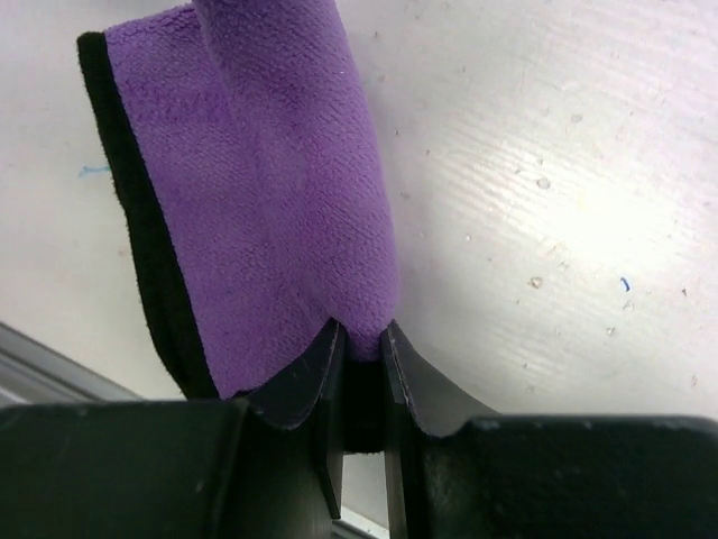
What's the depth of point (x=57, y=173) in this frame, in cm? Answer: Estimated at 18.8 cm.
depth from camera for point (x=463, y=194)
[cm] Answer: Roughly 16.2 cm from the viewpoint.
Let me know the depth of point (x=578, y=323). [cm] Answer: Approximately 15.9 cm.
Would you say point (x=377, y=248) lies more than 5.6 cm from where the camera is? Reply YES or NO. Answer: YES.
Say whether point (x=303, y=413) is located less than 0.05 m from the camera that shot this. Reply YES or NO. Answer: NO.
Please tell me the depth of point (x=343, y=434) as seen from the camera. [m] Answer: Somewhere near 0.121 m.
